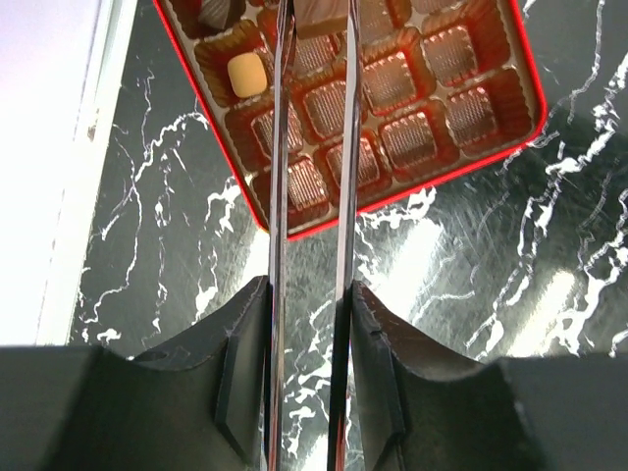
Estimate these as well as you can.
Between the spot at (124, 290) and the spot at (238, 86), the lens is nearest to the spot at (238, 86).
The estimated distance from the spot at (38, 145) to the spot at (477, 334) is 0.384 m.
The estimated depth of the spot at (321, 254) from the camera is 0.306 m.
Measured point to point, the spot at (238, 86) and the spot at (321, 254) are 0.137 m apart.
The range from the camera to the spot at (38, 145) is 0.303 m.
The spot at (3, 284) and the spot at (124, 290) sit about 0.106 m from each other.
